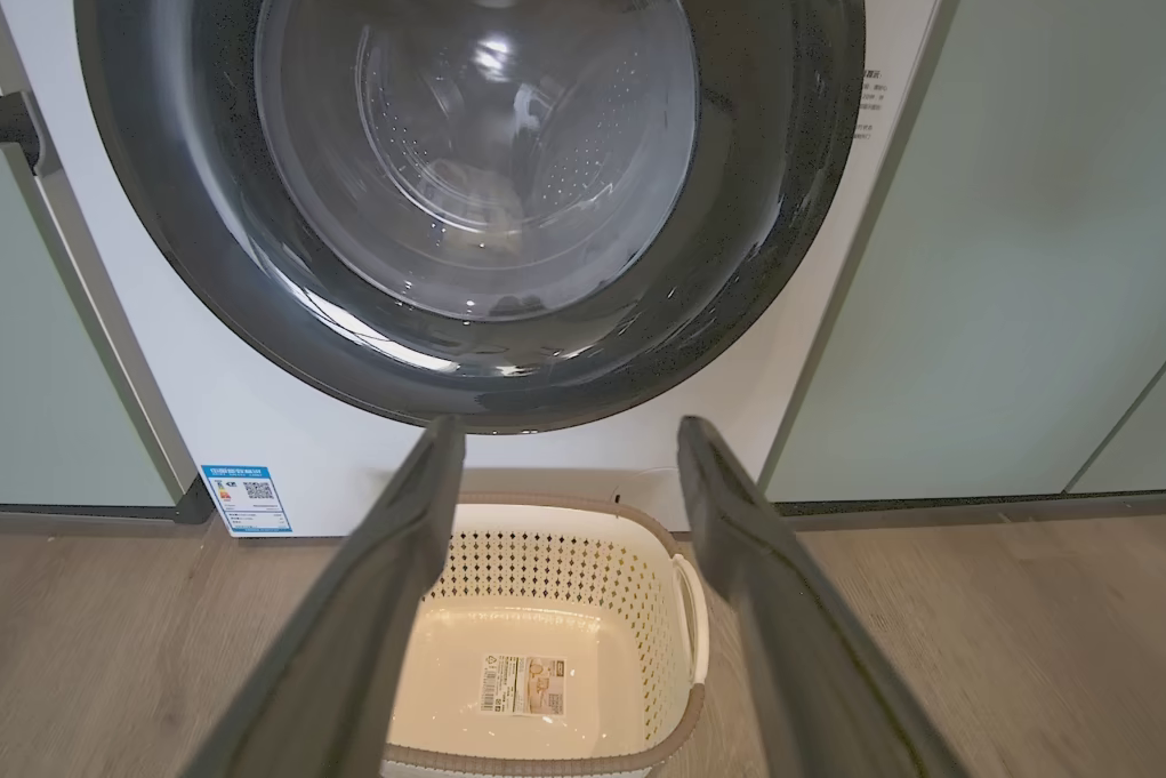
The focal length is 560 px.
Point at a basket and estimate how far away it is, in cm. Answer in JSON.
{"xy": [554, 571], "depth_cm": 59.6}
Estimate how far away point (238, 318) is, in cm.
42.8
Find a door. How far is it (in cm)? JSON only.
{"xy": [190, 241], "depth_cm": 38.9}
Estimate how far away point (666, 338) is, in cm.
44.8
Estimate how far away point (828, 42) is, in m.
0.329
